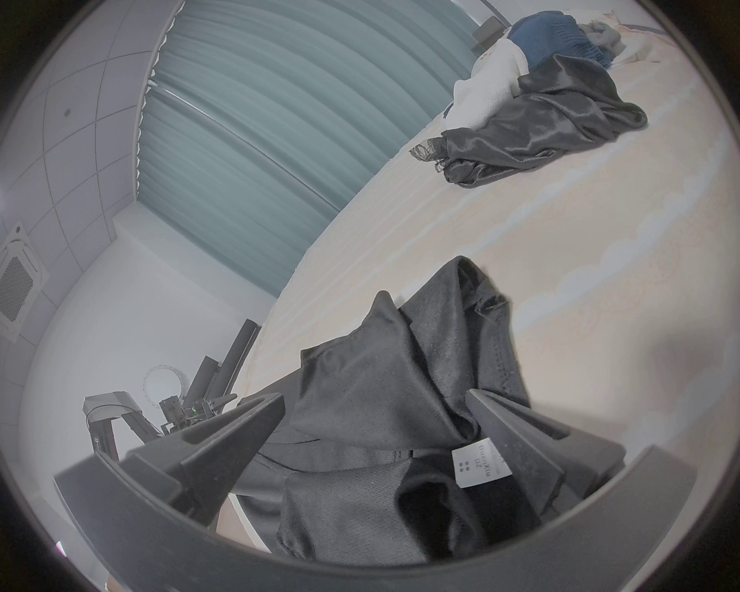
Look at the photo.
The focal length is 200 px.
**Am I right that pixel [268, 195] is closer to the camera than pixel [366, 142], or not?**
No

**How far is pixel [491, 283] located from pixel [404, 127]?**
Approximately 1434 mm.

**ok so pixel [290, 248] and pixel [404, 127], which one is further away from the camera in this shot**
Looks like pixel [290, 248].

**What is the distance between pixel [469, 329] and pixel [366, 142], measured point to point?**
roughly 1479 mm

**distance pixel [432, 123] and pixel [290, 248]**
Somewhere around 1638 mm.

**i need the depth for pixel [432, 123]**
727 mm.

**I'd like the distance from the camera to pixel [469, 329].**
I'd say 110 mm.

